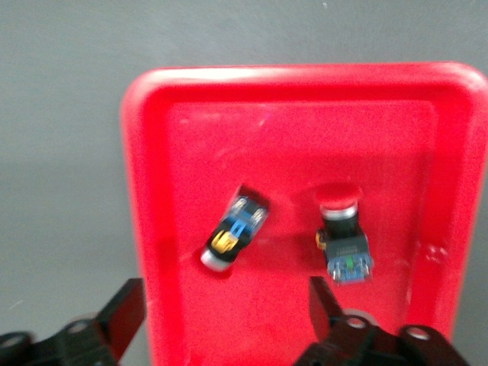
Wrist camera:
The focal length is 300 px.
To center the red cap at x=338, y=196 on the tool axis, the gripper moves 0.089 m to the right and 0.046 m up.
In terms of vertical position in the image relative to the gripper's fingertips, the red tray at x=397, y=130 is further up.
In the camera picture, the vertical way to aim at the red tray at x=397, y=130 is up.
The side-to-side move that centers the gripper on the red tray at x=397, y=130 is 0.131 m to the right.
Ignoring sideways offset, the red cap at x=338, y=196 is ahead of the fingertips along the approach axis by 0.094 m.
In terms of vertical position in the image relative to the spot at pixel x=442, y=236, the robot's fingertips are further down.
